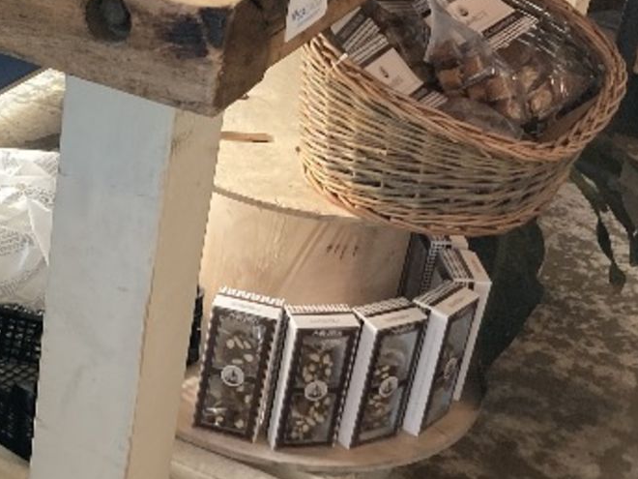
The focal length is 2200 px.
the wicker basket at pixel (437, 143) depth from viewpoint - 1.97 m
